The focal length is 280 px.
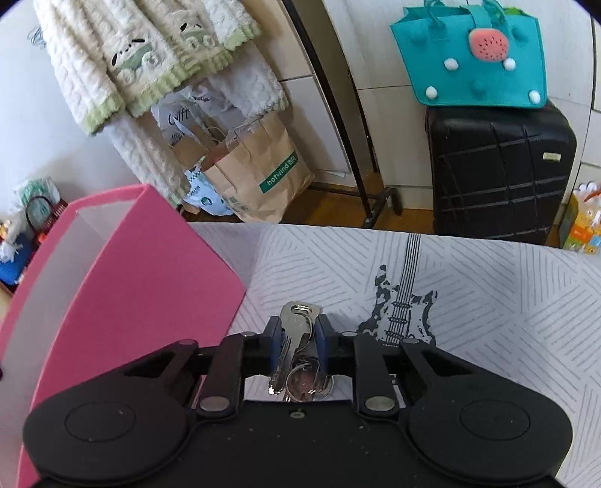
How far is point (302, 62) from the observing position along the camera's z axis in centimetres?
75.8

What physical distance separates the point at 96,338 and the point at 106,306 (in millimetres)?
17

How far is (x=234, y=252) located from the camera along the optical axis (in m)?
0.233

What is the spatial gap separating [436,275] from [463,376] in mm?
108

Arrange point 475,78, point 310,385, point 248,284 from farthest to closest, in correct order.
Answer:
point 475,78 → point 248,284 → point 310,385

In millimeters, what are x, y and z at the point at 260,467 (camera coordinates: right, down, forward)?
(-6, 37, 40)

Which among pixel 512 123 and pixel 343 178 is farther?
pixel 343 178

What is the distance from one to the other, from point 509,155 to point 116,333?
25.30 inches

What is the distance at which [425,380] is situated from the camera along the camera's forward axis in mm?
63

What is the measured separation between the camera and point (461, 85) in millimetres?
391

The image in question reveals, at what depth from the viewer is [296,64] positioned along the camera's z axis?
769 mm

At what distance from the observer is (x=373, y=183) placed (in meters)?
1.048

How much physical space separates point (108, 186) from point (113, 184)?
2.5 centimetres

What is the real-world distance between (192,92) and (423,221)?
102.6 centimetres

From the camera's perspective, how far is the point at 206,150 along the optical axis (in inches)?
46.22

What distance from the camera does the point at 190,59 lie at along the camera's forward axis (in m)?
0.559

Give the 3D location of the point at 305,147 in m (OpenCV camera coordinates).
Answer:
(0.040, -0.461, 1.085)

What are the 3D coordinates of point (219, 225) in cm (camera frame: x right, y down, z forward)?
(-7.4, -3.3, 26.1)

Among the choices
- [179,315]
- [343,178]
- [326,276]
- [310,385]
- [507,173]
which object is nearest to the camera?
[310,385]

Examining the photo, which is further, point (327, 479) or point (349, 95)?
point (349, 95)

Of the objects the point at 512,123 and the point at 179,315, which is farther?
the point at 512,123

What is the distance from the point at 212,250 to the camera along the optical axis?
17.4 centimetres

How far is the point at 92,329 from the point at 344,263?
0.158m
